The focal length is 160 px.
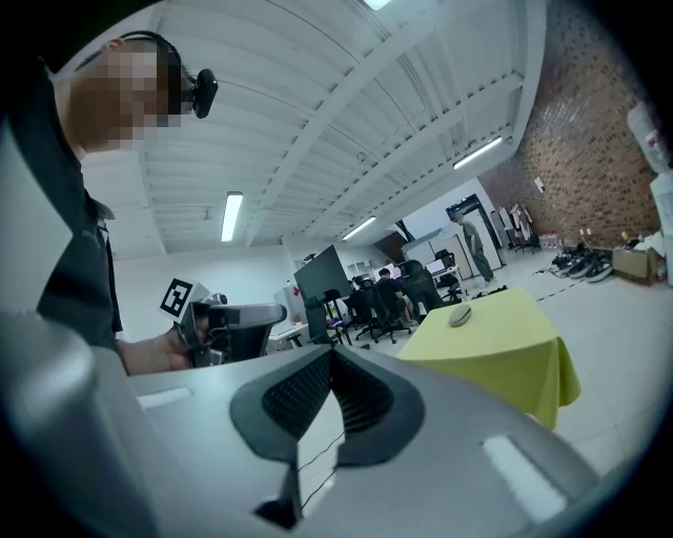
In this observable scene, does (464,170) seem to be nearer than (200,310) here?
No

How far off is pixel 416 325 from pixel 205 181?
394.9 centimetres

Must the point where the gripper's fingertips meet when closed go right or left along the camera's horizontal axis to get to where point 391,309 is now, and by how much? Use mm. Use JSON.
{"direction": "right", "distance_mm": 895}

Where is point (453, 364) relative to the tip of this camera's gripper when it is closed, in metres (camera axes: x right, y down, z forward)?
(0.402, 0.278, 0.302)

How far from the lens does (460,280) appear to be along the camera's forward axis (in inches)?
92.36

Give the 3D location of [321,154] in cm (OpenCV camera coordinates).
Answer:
(-20.8, -156.3, 196.4)

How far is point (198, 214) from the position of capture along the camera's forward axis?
1998 millimetres

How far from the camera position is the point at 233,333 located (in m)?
0.196

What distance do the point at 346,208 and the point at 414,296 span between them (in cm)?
280.2

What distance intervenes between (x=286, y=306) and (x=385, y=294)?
1814 mm

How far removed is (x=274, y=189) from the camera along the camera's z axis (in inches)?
83.29

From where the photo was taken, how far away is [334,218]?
4.025m

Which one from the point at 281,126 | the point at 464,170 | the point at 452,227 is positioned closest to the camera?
the point at 281,126

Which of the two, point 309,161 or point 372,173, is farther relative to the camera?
point 372,173

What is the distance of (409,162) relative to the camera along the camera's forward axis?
2.667 m

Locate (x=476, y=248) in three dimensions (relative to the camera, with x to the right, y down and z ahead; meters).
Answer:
(2.953, -0.361, 2.671)

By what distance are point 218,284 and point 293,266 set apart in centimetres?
170.1

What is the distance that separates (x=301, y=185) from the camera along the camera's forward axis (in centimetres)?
246.2

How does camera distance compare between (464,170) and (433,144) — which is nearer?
(433,144)

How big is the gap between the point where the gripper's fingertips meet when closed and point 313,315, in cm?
226.8

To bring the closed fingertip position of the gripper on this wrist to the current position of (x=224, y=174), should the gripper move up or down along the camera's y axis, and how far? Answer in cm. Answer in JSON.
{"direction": "up", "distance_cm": 121.7}

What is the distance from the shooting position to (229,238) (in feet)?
7.601

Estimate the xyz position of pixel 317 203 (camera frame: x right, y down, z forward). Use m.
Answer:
(-0.396, -1.301, 3.157)

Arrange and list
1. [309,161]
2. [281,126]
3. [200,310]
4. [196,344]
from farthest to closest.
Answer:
[309,161], [281,126], [200,310], [196,344]

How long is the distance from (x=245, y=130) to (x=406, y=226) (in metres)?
5.278

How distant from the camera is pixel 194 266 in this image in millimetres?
2482

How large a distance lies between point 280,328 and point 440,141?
4.317m
